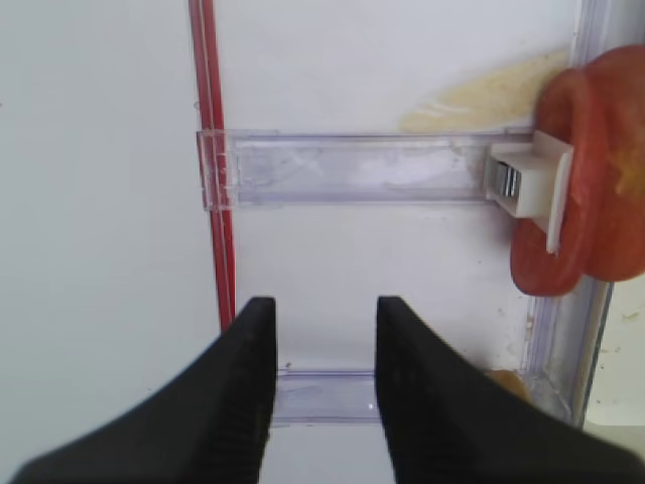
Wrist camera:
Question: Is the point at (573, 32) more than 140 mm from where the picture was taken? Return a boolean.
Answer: True

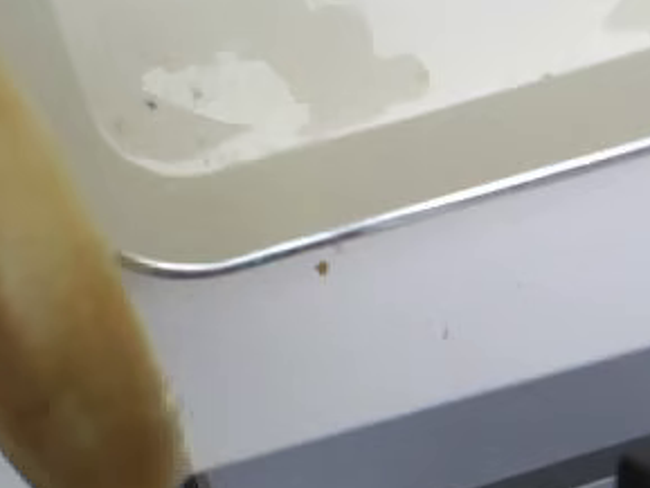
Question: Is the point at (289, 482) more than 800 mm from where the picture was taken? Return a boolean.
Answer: False

